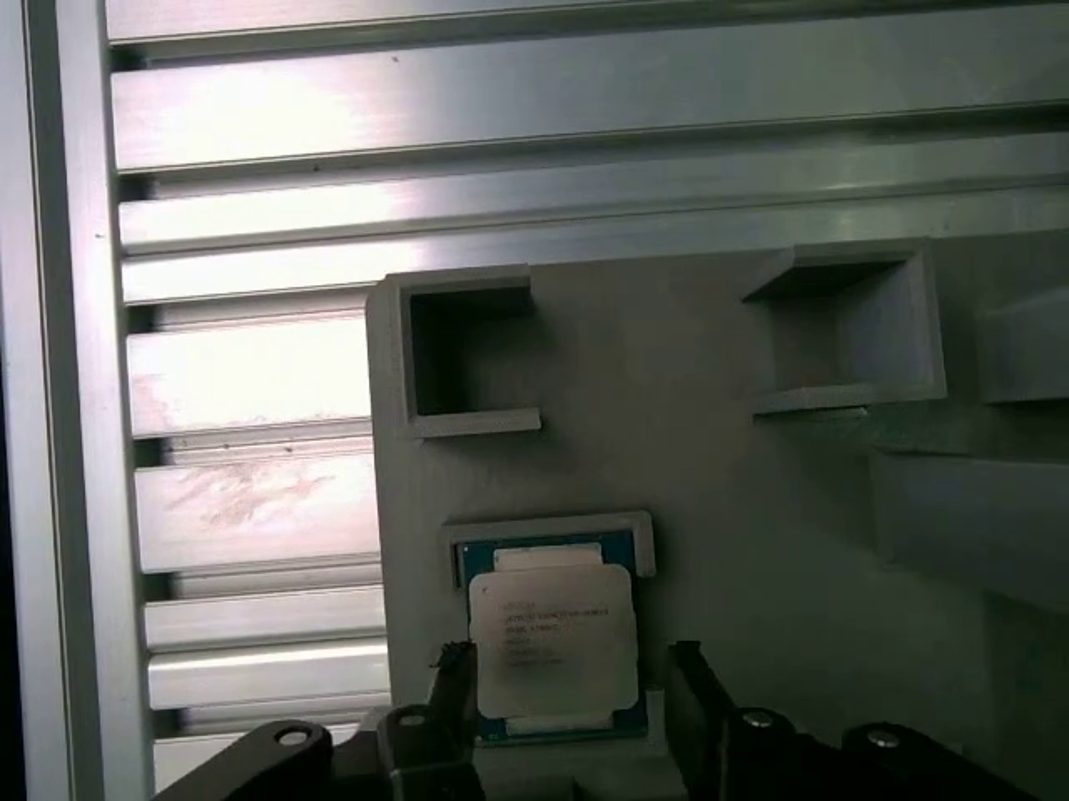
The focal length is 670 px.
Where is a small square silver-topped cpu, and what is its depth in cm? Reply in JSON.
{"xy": [555, 633], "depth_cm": 17.2}
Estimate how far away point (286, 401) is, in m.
0.196
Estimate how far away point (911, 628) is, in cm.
18.8
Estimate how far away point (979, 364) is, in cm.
19.0
